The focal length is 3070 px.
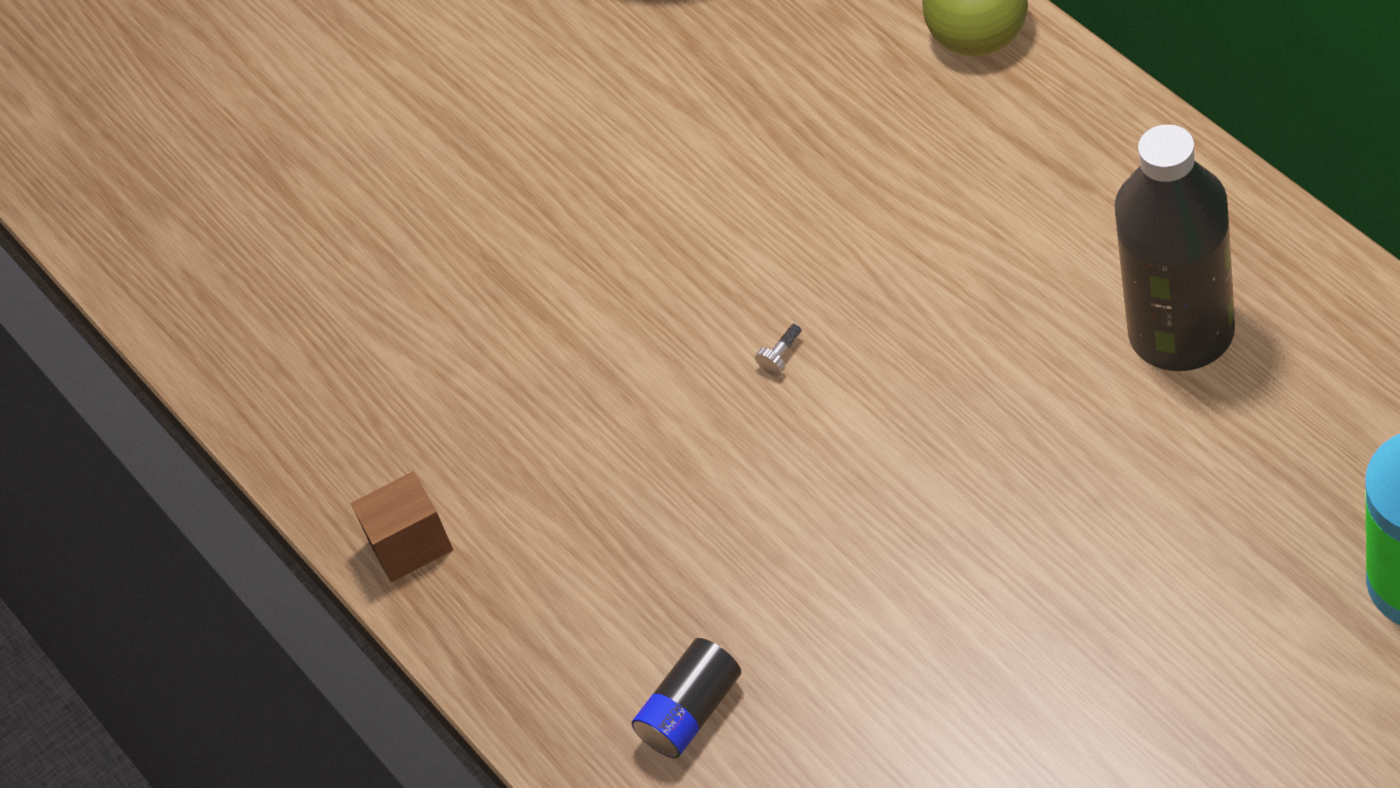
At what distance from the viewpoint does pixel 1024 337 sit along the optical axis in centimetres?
183.9

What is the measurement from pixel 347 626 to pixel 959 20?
879 millimetres

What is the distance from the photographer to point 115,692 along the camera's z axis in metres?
2.091

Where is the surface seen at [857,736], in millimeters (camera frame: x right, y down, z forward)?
(87, 189, 1698)

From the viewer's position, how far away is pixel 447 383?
74.64 inches

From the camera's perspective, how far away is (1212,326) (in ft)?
5.833

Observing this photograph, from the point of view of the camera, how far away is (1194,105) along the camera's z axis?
8.671 ft

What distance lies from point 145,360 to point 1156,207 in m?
0.658

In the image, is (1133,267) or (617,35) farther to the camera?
(617,35)

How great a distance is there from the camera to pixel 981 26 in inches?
76.15

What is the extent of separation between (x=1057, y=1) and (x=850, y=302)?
0.935 meters

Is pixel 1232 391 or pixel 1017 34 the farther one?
pixel 1017 34

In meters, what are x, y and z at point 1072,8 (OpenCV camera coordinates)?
(0.330, -0.341, 2.721)

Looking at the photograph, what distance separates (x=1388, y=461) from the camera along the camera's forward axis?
1610 millimetres

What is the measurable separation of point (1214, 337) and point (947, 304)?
16.9 cm

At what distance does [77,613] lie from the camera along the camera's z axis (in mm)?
1902

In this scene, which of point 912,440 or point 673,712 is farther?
point 912,440
